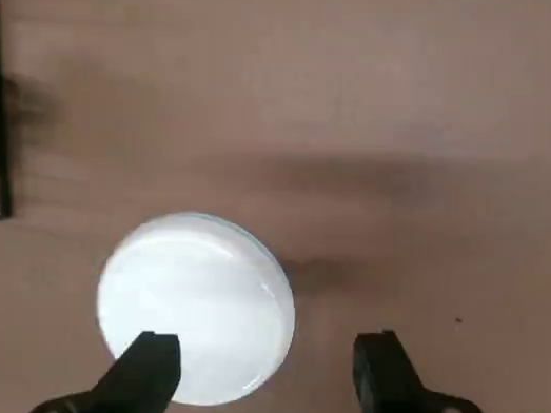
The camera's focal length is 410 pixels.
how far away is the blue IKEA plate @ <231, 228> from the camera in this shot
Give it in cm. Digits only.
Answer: 34
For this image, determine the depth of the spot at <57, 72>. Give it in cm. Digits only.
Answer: 36
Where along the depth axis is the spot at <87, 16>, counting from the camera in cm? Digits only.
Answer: 35
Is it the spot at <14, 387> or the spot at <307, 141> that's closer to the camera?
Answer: spot at <307, 141>
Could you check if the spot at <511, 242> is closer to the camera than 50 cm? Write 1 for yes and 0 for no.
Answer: 1
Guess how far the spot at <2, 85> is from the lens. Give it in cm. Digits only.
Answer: 37
